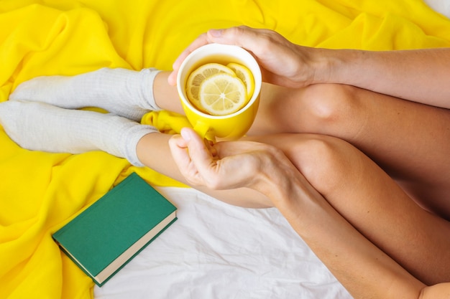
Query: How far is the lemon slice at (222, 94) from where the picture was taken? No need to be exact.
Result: 89 centimeters
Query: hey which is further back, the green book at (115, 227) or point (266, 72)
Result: The green book at (115, 227)
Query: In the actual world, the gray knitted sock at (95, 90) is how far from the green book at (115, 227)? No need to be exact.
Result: 26 centimeters
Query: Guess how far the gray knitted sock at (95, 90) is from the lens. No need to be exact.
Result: 124 centimeters
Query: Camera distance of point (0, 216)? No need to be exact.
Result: 115 centimeters
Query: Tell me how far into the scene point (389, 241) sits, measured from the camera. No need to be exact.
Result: 95 centimeters
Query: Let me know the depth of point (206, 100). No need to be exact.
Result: 89 centimeters
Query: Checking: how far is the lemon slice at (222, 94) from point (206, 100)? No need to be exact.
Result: 2 centimeters
